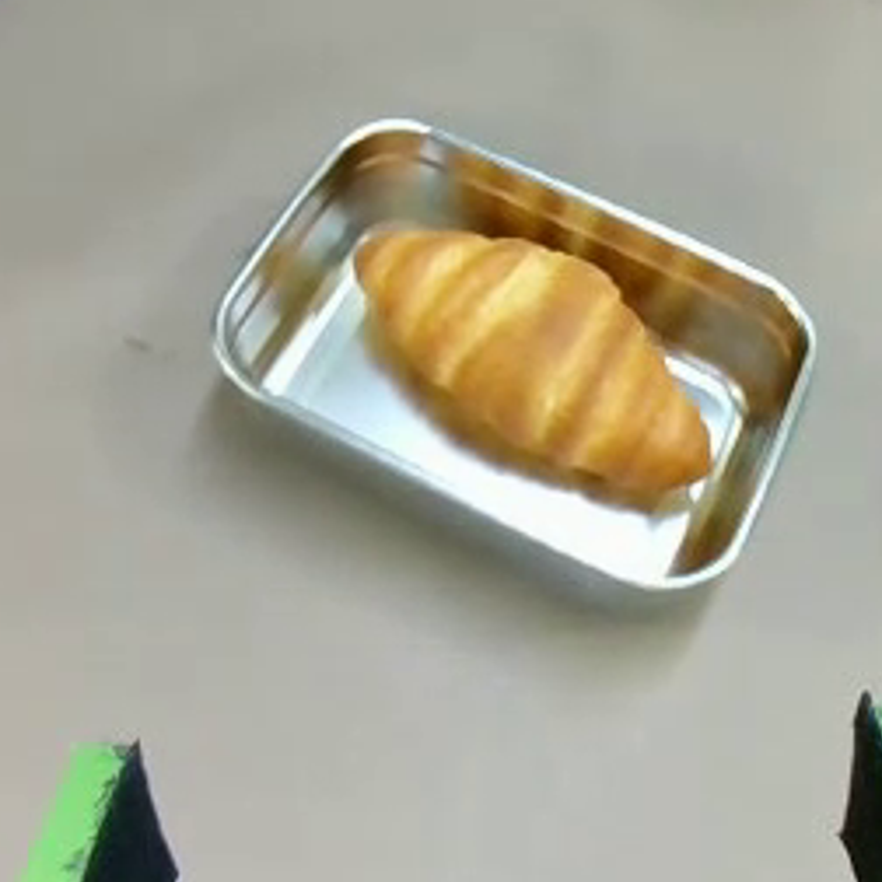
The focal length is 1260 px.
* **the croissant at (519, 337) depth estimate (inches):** 17.1
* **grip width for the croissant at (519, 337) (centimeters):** 7.3
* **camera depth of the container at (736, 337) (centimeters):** 47.0
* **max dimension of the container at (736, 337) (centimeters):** 19.9
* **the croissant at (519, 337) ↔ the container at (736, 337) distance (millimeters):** 90
